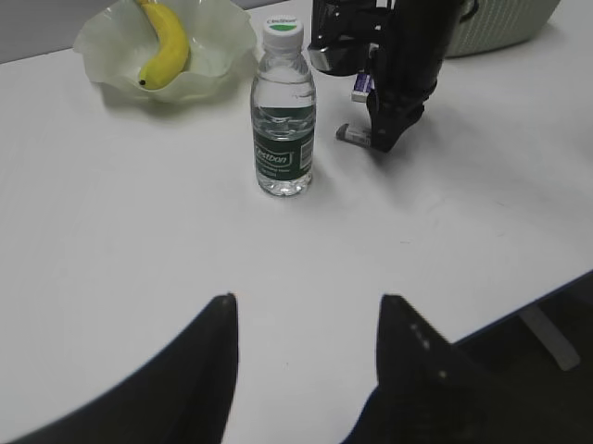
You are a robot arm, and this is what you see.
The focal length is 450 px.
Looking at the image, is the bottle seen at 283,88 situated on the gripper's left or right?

Left.

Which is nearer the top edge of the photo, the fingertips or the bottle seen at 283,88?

The bottle seen at 283,88.

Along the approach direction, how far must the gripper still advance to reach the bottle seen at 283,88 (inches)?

About 10.4 in.

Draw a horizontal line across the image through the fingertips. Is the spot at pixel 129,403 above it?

No.

